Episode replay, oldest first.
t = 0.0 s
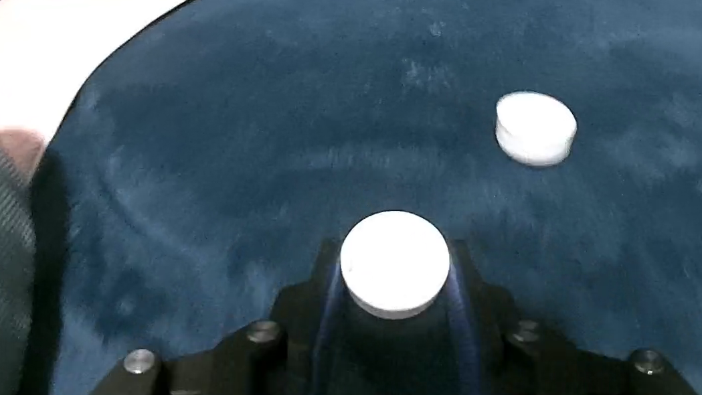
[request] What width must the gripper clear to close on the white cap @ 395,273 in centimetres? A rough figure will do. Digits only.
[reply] 3
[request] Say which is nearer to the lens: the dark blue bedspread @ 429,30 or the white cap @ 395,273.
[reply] white cap
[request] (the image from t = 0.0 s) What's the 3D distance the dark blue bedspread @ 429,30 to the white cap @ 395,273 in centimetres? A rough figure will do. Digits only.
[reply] 15
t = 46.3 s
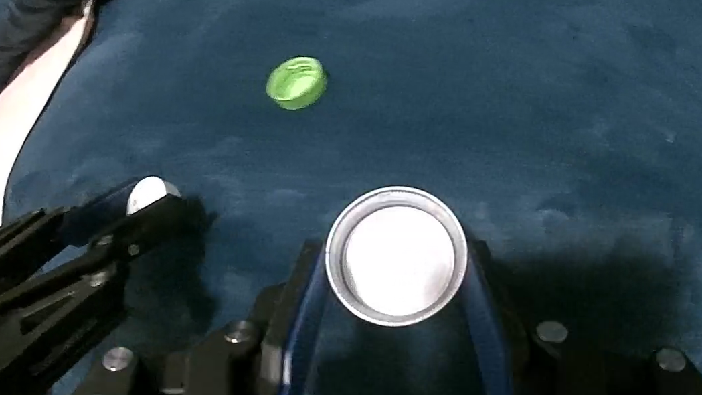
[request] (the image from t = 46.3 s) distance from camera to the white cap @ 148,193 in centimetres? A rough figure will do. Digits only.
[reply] 18
